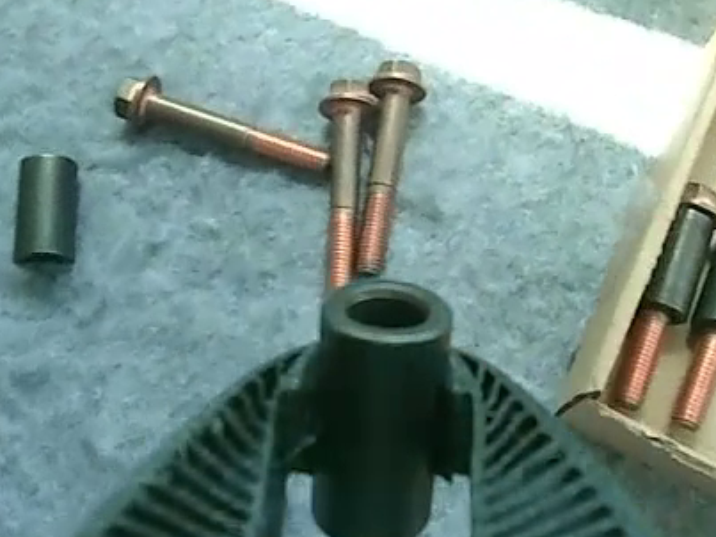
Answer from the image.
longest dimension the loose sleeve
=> ~3.5 cm
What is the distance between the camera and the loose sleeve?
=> ~25.0 cm
